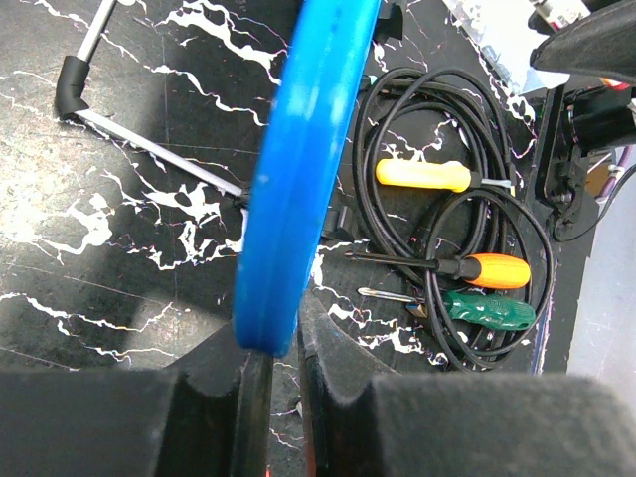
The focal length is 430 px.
<question>If I'm looking through this camera, how far away is the surface at (x=59, y=377)?
A. 0.6 inches
B. 1.3 inches</question>
<answer>B. 1.3 inches</answer>
<question>how far away is the surface at (x=498, y=455) from the surface at (x=469, y=245)
A. 24.9 inches
B. 90.6 inches
C. 13.0 inches
D. 47.5 inches</question>
<answer>C. 13.0 inches</answer>
<question>Camera-to-surface at (x=109, y=39) range?
A. 46.4 inches
B. 25.9 inches
C. 14.4 inches
D. 8.1 inches</question>
<answer>D. 8.1 inches</answer>
<question>depth from camera for the surface at (x=365, y=260)
A. 4.6 inches
B. 11.2 inches
C. 2.9 inches
D. 7.2 inches</question>
<answer>B. 11.2 inches</answer>
<question>what depth is the surface at (x=469, y=245) at
A. 29.6 inches
B. 13.6 inches</question>
<answer>B. 13.6 inches</answer>
<question>Say whether the surface at (x=471, y=326) sits closer to the lens than the surface at (x=173, y=251) does.
A. Yes
B. No</question>
<answer>B. No</answer>
<question>From where this photo was taken, how far away is the surface at (x=498, y=455)?
A. 2.6 inches
B. 1.2 inches</question>
<answer>B. 1.2 inches</answer>
